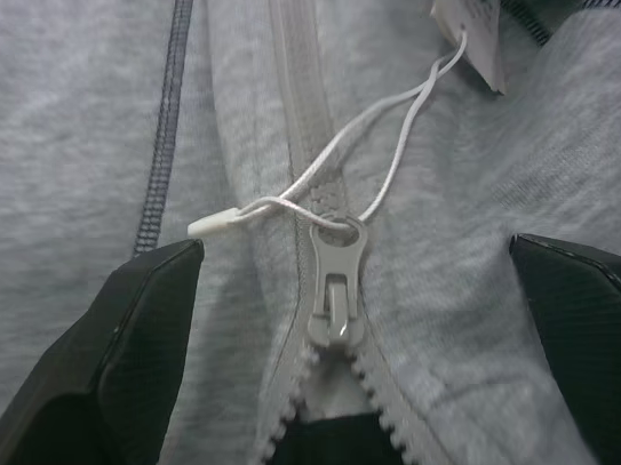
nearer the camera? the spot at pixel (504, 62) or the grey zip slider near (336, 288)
grey zip slider near (336, 288)

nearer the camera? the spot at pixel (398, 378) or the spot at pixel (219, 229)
spot at pixel (398, 378)

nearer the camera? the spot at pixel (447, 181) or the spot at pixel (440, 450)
spot at pixel (440, 450)

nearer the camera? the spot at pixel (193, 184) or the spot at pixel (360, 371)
spot at pixel (360, 371)

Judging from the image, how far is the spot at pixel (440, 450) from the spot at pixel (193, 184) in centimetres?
9.0

